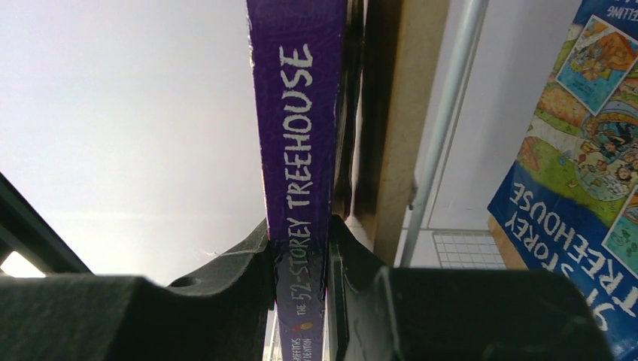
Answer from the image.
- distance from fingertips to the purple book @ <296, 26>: 0.10 m
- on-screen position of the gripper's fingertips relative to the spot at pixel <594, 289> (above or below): above
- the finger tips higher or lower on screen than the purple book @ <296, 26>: lower
